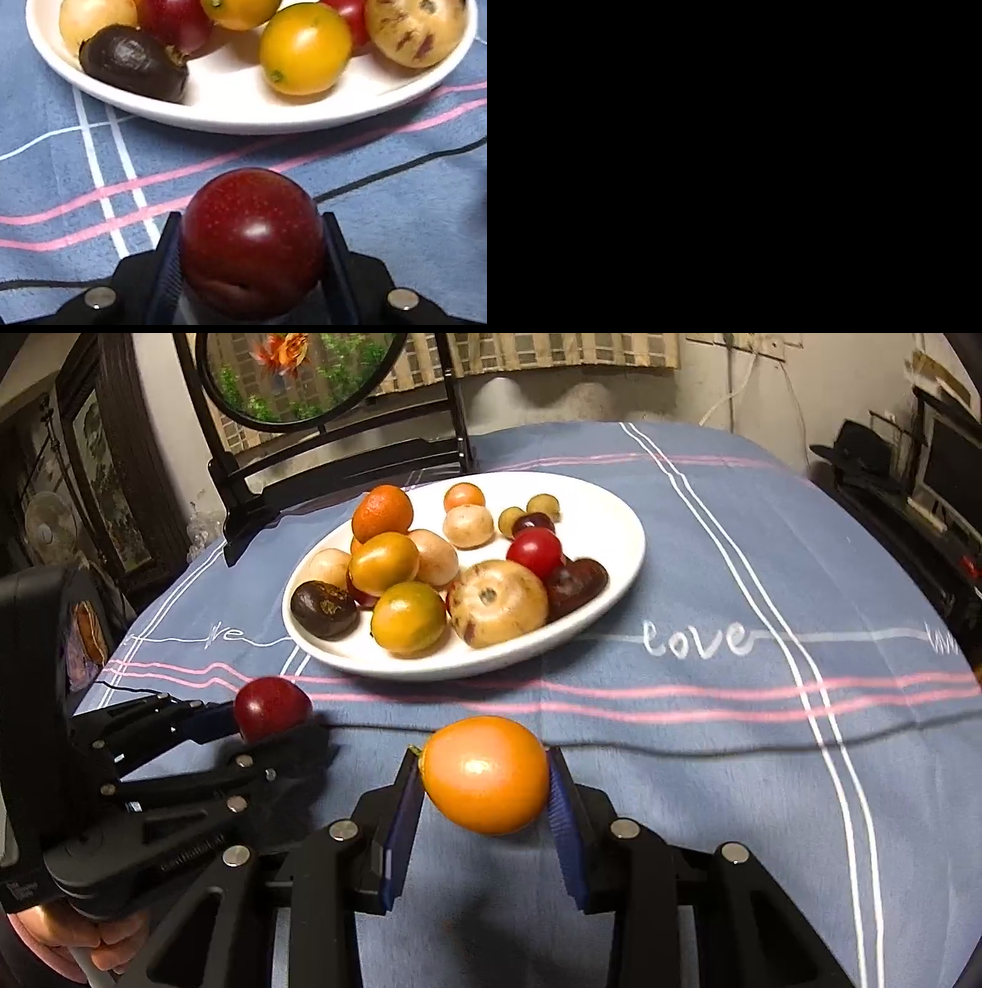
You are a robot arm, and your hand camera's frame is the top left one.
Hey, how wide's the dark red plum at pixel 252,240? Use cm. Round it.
Looks like 4 centimetres.
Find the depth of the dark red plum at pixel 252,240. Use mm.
Depth: 93 millimetres.
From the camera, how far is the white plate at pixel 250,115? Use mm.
Somewhere near 134 millimetres.
